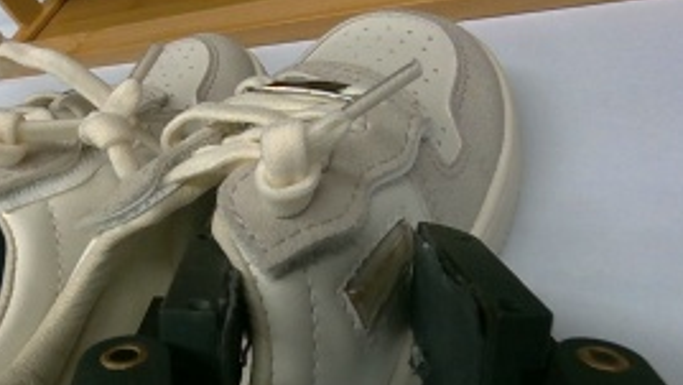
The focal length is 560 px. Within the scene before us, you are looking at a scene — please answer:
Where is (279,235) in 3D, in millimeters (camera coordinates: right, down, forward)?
(-9, 6, 82)

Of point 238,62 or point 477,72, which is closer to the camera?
point 477,72

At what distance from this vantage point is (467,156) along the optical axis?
5.01 inches

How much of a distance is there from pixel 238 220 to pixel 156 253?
0.100ft

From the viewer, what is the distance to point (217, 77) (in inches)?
6.83

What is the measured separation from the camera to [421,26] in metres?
0.158

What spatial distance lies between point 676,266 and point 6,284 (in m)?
0.136

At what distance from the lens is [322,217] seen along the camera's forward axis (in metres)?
0.086

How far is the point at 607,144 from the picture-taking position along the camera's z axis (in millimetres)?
151

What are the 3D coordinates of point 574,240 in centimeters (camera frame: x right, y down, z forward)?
(5.4, 1.2, 13.7)

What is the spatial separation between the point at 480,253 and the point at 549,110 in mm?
91

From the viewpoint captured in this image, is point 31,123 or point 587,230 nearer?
point 31,123

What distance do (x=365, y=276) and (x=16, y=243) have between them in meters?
0.066

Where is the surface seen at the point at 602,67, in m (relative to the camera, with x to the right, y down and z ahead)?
(0.073, -0.035, 0.168)

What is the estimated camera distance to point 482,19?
200mm

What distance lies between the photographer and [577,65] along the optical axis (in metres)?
0.172

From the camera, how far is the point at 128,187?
0.330 feet

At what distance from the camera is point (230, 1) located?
0.265 meters

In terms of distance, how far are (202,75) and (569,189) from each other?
0.110 m

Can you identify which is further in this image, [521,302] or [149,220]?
[149,220]

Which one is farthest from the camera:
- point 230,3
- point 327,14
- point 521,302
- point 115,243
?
point 230,3

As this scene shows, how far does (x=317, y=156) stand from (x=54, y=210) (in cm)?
5.8

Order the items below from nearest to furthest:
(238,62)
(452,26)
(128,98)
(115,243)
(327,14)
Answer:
(115,243) < (128,98) < (452,26) < (238,62) < (327,14)
